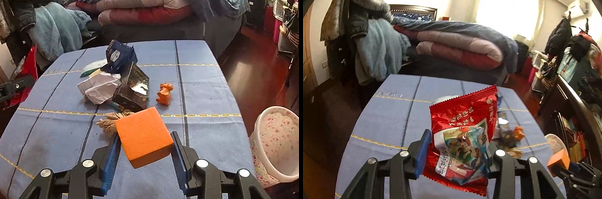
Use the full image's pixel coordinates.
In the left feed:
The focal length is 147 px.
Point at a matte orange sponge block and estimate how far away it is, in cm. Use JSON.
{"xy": [144, 137], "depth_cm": 10.0}
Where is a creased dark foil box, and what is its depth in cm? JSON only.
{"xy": [131, 89], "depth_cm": 24.6}
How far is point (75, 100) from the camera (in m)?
0.313
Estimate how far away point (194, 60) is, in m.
0.360
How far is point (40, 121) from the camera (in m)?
0.280
